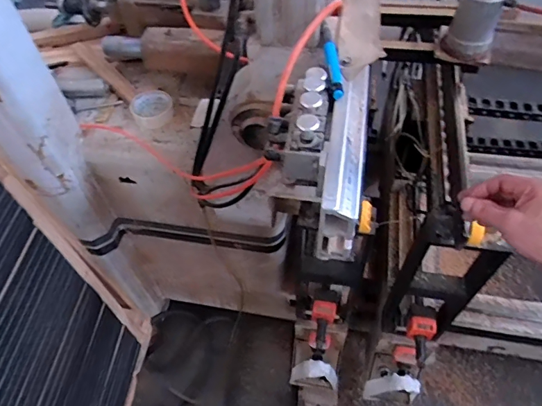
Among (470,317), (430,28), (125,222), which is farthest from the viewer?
(470,317)

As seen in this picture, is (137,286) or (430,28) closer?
(430,28)

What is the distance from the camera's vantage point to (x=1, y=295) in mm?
435

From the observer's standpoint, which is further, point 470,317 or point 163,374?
point 163,374

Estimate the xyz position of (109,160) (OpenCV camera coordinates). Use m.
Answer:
(-0.356, -0.094, 0.930)

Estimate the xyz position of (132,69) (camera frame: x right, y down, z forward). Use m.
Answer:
(-0.348, -0.336, 1.062)

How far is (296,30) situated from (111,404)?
0.67m

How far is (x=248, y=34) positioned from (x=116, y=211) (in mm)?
749

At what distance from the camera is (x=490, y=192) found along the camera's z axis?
0.53 metres

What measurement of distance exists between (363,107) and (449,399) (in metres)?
1.35

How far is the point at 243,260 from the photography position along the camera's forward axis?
1253 mm

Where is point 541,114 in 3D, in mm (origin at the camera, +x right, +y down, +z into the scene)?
(1024, -336, 1654)

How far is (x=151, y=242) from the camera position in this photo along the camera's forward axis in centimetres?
121.3

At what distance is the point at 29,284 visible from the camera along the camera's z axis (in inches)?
18.92

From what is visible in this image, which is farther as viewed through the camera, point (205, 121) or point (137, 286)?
point (137, 286)

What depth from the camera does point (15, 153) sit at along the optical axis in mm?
795

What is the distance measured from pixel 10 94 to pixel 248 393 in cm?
121.2

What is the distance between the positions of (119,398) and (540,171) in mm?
1593

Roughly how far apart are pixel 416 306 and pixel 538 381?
800 mm

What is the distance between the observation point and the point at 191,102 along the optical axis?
3.184 ft

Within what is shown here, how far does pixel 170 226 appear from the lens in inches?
44.03

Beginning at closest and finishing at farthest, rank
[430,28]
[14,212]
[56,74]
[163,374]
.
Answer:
[14,212]
[430,28]
[56,74]
[163,374]

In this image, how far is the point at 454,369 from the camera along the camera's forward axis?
4.955ft
